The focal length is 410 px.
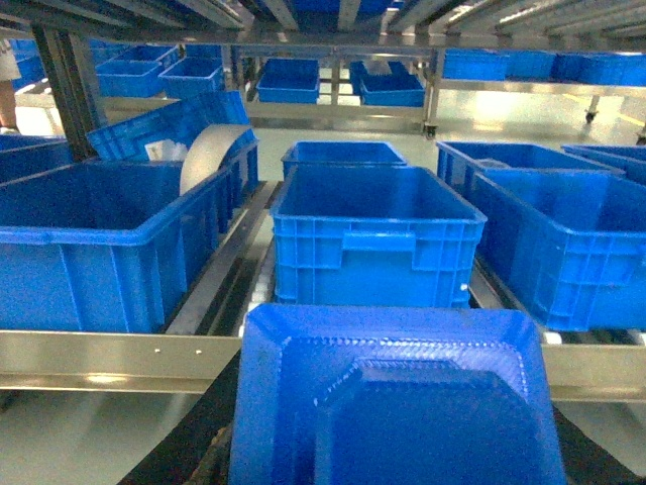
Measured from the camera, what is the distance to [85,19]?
0.837m

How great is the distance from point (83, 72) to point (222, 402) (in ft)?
4.291

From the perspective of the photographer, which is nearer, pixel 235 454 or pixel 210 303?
pixel 235 454

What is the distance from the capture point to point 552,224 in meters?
0.594

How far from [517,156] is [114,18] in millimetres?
1226

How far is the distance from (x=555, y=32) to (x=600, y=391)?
0.994 metres

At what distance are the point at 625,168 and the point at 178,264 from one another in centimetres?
116.9

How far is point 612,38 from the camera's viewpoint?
1.086 m

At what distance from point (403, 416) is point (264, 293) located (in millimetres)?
681

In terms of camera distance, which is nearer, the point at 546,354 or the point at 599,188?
the point at 546,354

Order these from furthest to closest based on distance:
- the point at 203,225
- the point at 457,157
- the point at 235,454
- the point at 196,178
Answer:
the point at 457,157 → the point at 196,178 → the point at 203,225 → the point at 235,454

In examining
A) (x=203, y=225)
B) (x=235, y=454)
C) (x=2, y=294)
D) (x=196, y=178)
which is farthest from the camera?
(x=196, y=178)

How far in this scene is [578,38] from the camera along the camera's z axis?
1.121 m

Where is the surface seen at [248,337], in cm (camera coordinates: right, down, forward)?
(-1.4, 1.5, 7.0)

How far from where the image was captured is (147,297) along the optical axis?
563mm

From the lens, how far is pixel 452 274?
2.042ft

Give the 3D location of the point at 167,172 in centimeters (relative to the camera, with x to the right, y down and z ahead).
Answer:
(-38.2, -18.7, 94.0)

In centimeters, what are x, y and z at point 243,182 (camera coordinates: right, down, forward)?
(-25.9, -20.6, 119.0)

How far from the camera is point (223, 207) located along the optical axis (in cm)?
93.0

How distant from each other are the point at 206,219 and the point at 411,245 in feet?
1.435

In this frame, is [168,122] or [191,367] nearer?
[191,367]

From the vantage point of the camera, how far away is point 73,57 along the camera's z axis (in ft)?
3.384

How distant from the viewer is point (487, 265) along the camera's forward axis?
2.842ft
